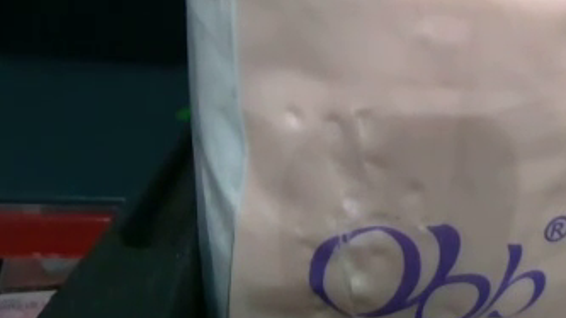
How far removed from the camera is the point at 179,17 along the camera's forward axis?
0.482 metres

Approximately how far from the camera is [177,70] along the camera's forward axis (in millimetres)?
500

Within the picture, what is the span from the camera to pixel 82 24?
1.582 feet

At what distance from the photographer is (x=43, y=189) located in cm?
42.7

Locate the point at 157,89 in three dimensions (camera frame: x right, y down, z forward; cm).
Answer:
(-10.3, -5.9, 48.4)

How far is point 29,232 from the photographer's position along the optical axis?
1.382 ft

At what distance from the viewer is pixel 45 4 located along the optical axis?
473mm

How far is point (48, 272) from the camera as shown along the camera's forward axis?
79.0cm

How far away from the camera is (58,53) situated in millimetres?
498

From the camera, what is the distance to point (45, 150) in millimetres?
445
